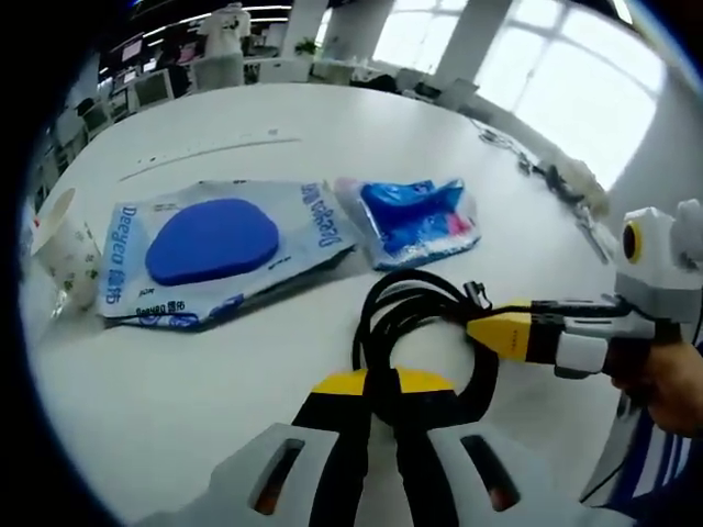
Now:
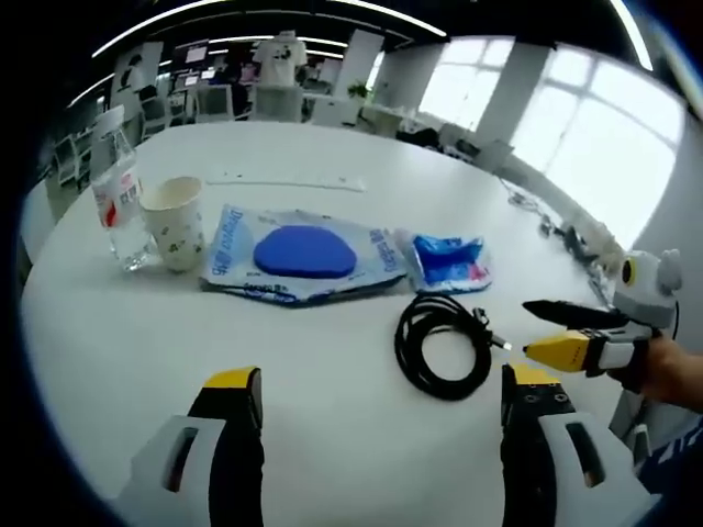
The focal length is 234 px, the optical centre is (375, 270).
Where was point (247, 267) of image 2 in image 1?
[142, 283]
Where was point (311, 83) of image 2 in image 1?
[257, 50]
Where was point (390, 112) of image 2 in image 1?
[342, 64]
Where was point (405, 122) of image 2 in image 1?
[358, 71]
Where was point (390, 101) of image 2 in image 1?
[341, 54]
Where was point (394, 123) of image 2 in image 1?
[347, 74]
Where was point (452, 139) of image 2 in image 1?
[410, 84]
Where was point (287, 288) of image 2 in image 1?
[184, 303]
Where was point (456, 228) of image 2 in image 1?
[423, 171]
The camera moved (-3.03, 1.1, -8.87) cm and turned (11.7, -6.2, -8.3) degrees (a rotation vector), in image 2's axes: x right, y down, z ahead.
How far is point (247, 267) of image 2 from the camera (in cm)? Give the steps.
Match in image 1: (142, 283)
Lens distortion: too large to triangulate
Depth by eye ≈ 20.8 cm
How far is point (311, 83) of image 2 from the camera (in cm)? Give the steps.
Match in image 1: (257, 50)
Lens distortion: too large to triangulate
Depth by eye ≈ 369.9 cm
